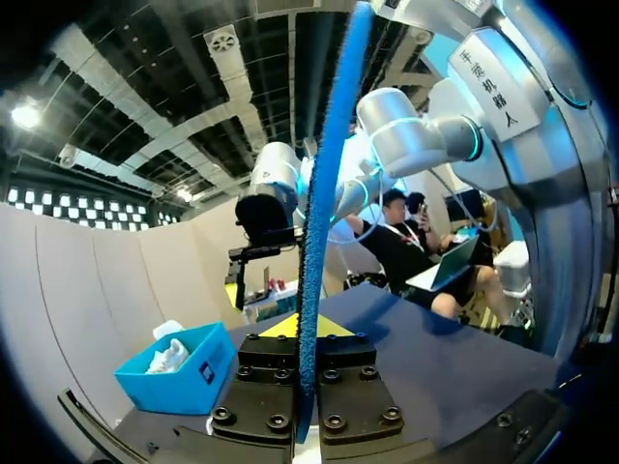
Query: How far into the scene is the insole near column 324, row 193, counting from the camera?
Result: In camera coordinates, the insole near column 324, row 193 has a depth of 2.3 inches.
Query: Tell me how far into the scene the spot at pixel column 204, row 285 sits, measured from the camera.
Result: The spot at pixel column 204, row 285 appears at a camera distance of 94.8 inches.
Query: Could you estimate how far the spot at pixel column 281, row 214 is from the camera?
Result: The spot at pixel column 281, row 214 lies at roughly 11.2 inches from the camera.
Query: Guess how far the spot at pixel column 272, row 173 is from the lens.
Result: The spot at pixel column 272, row 173 lies at roughly 14.1 inches from the camera.
